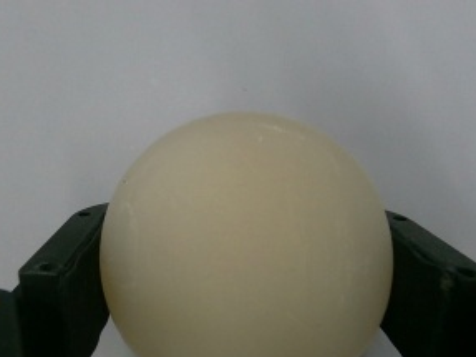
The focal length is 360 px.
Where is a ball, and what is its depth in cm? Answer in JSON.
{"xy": [246, 241], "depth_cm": 6.2}
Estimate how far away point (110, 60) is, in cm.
12.1
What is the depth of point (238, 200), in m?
0.07
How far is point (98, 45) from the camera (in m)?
0.12
